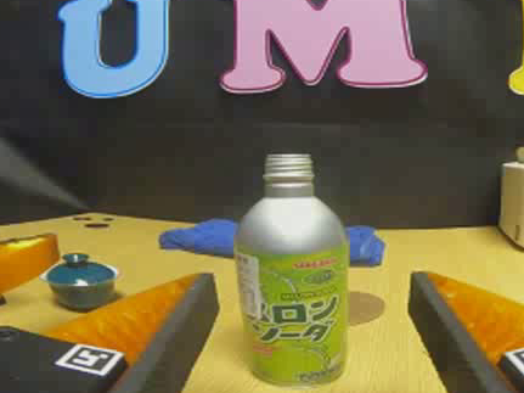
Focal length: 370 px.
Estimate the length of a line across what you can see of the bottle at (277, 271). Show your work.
True span ≈ 6.2 cm
Edge pixels: (236, 271), (348, 271)
Apparent span = 348 - 236 = 112 px
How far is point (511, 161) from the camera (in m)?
0.617
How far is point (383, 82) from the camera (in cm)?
62.1
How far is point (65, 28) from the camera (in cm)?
60.0
